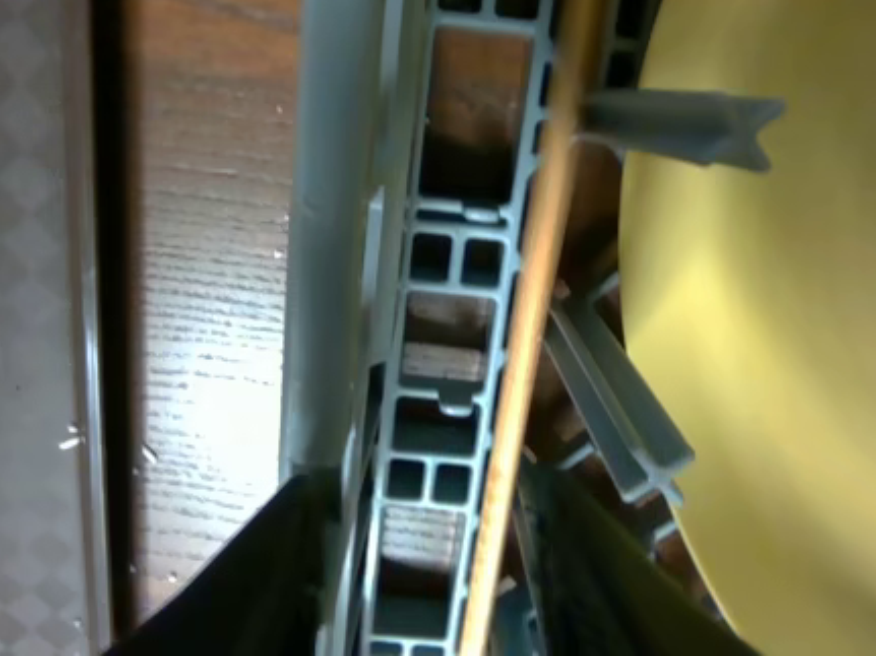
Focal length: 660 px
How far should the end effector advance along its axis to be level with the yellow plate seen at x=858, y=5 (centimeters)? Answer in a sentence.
The fingertips would come level with the yellow plate seen at x=858, y=5 after a forward move of 9.1 centimeters.
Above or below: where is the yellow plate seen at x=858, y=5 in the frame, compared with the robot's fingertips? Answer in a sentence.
The yellow plate seen at x=858, y=5 appears above the robot's fingertips in the frame.
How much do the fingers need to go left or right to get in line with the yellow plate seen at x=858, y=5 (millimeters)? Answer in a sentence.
Relative to the jaws, the side-to-side position of the yellow plate seen at x=858, y=5 is 100 millimeters to the right.
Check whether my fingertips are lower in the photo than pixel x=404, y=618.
No.
